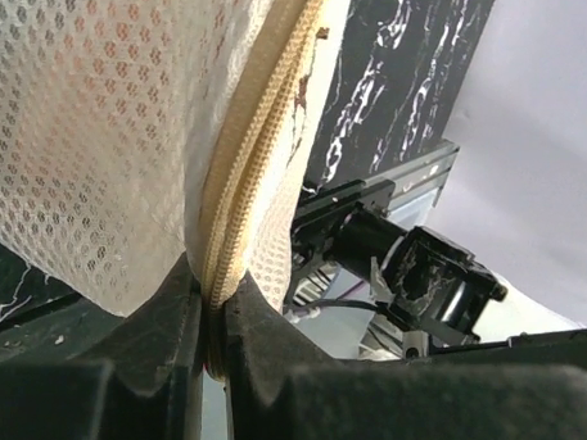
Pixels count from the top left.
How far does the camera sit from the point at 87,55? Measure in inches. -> 5.2 inches.
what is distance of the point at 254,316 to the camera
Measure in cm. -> 9.9 centimeters.
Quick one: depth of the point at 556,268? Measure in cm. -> 73.4 centimeters.
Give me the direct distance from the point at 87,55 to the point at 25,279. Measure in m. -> 0.166 meters.
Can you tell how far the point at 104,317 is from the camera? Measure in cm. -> 32.8 centimeters.
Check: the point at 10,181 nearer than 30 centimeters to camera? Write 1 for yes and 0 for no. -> 1
